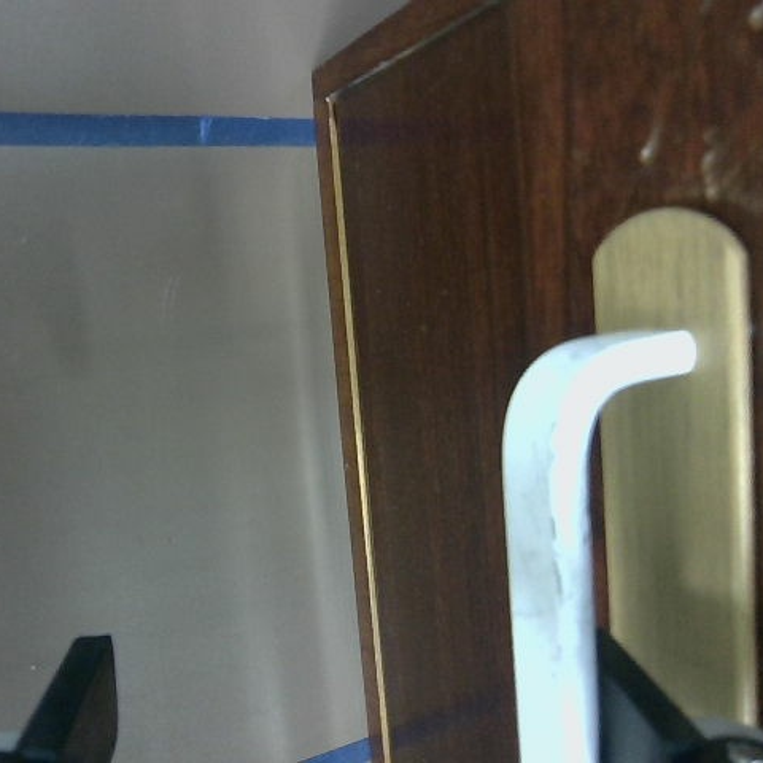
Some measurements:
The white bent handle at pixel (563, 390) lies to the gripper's right.
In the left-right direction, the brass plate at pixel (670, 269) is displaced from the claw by 6.0 cm right.
